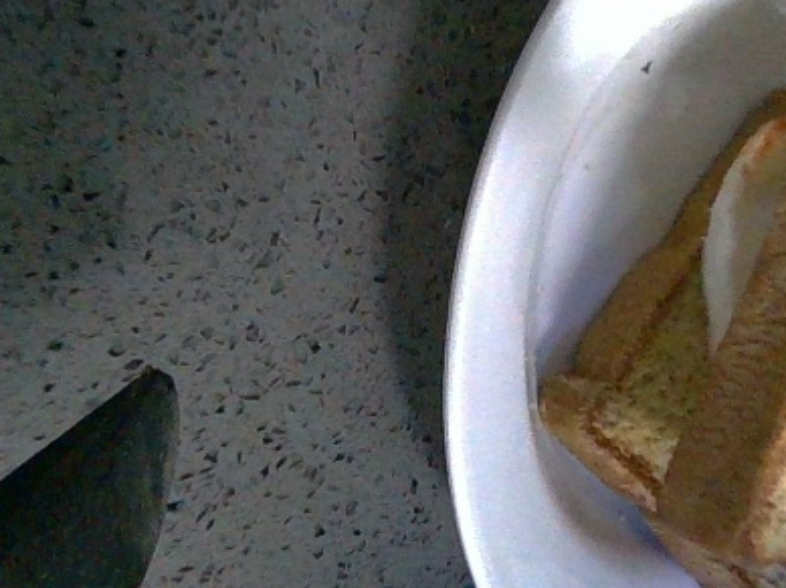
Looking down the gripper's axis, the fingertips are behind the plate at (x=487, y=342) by 3.5 centimetres.
